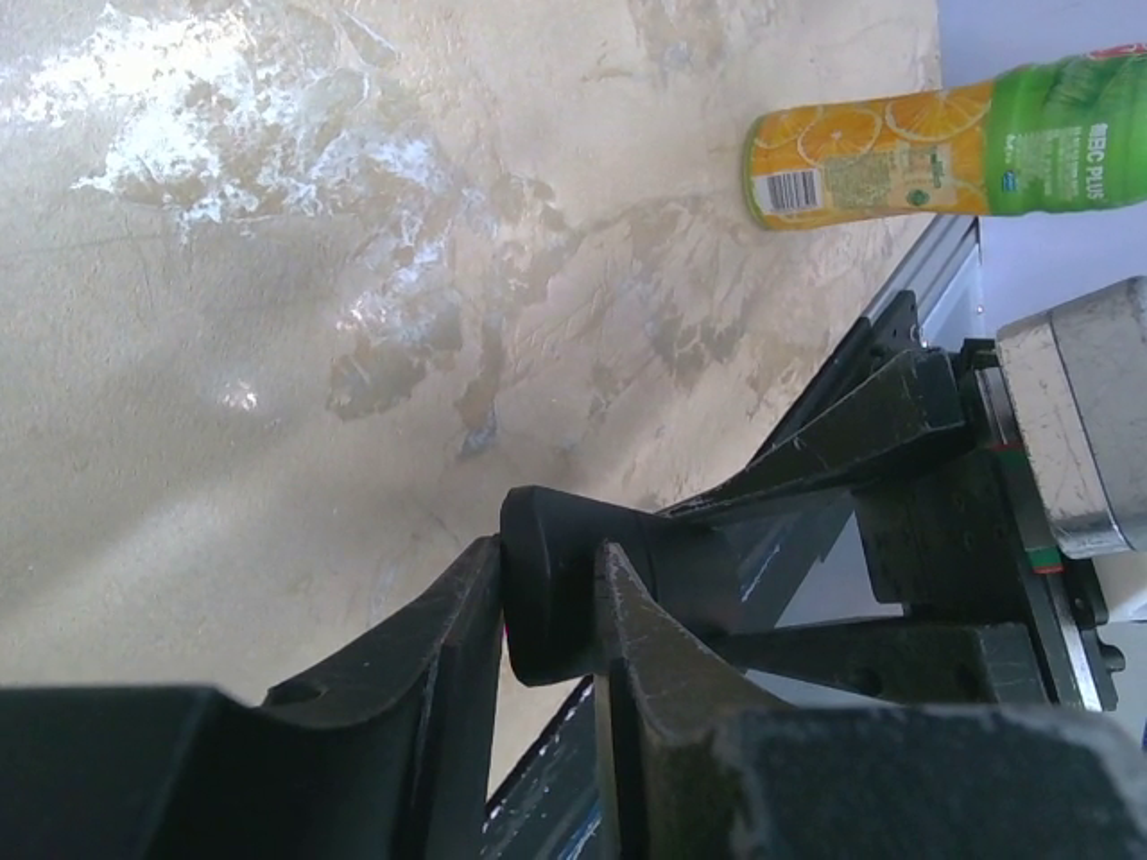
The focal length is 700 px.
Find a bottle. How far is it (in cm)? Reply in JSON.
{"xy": [1049, 138], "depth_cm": 28.4}
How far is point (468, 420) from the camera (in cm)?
26.6
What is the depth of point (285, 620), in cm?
22.2
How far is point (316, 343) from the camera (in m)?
0.218
